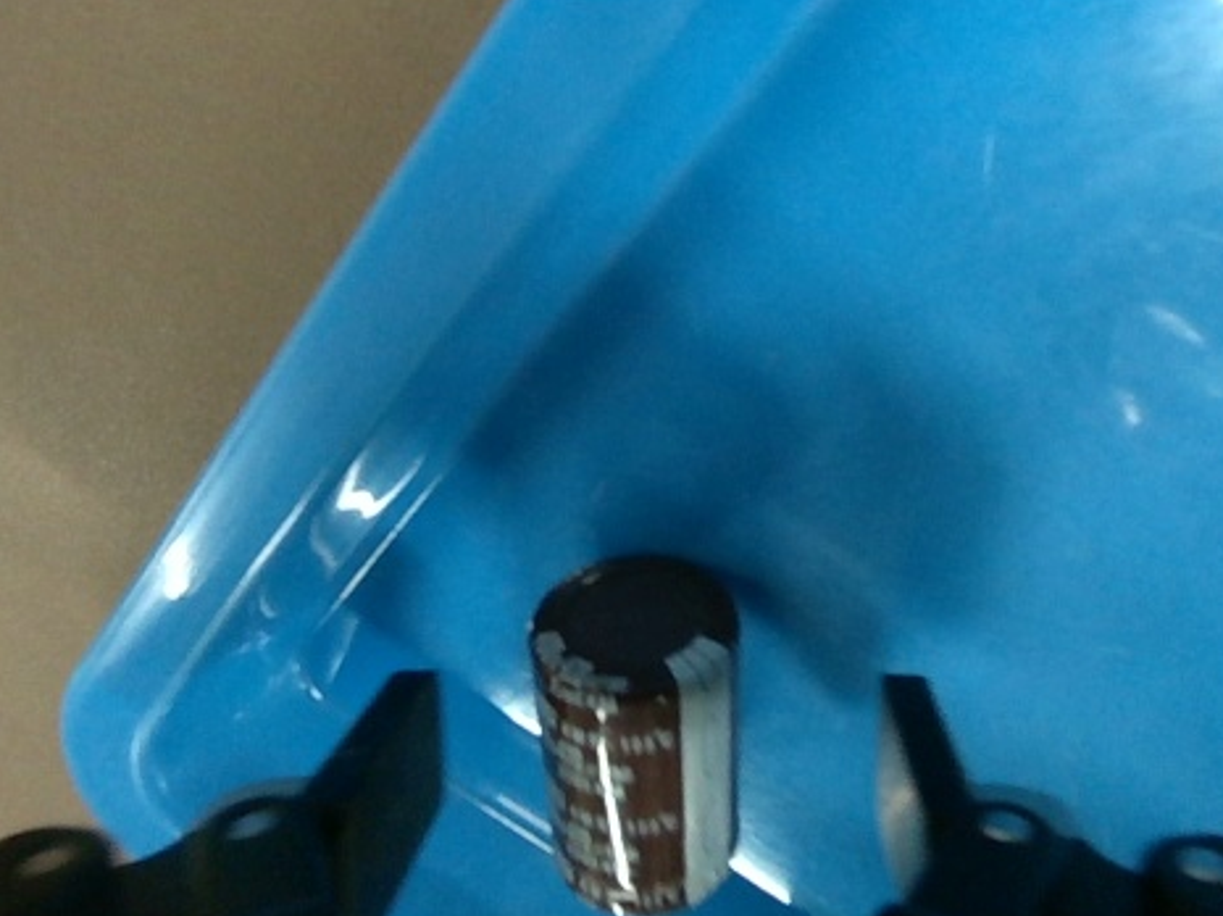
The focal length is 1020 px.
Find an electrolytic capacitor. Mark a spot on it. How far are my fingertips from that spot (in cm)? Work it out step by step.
Where the fingertips would meet: pixel (657, 752), depth ≈ 16.4 cm
Electrolytic capacitor: pixel (637, 738), depth ≈ 13.6 cm
Ahead = object depth - fingertip depth = 13.6 - 16.4 = -2.8 cm
Right of the fingertips ≈ -0.1 cm
Down from the fingertips ≈ -1.3 cm
Total distance = sqrt(ahead^2 + right^2 + down^2) = sqrt((-2.8)^2 + (-0.1)^2 + (-1.3)^2) = 3.1 cm
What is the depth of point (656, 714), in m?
0.13
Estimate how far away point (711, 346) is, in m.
0.14
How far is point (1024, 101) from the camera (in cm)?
11.7
